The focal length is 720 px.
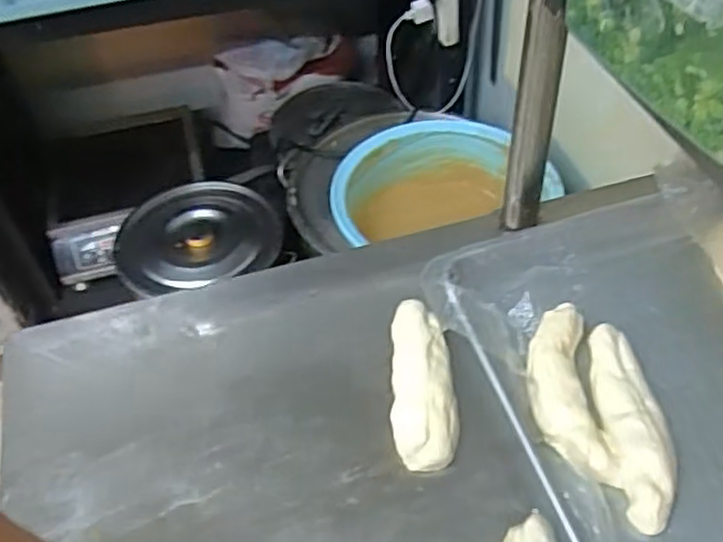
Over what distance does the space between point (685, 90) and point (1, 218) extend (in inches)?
51.50

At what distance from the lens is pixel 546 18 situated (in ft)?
1.869

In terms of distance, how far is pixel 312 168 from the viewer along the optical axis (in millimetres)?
1462

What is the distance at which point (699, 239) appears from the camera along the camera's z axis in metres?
0.700

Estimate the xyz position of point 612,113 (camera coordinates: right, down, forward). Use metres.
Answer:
(0.416, -0.261, 1.180)

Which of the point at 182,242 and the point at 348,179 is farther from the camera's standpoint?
the point at 182,242

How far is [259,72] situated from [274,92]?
0.064 m

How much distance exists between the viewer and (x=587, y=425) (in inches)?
22.39

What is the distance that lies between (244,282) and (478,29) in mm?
843

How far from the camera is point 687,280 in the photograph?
2.264 feet

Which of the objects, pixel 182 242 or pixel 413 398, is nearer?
pixel 413 398

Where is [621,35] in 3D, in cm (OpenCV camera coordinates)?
(15.0, -13.6, 40.9)

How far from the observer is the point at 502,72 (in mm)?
1461

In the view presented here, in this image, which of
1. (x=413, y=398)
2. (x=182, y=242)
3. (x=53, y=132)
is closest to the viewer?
(x=413, y=398)

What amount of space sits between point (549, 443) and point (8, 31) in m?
1.118

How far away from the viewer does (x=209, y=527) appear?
55.9cm

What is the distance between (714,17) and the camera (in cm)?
32.0

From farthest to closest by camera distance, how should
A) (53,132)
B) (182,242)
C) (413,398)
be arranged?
(53,132) > (182,242) > (413,398)

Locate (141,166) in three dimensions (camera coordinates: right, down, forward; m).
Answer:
(-0.548, -0.261, 1.837)

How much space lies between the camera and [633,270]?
0.693m

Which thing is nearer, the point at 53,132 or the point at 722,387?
the point at 722,387

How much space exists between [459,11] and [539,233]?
779 mm

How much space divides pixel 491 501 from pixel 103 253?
131.8 cm
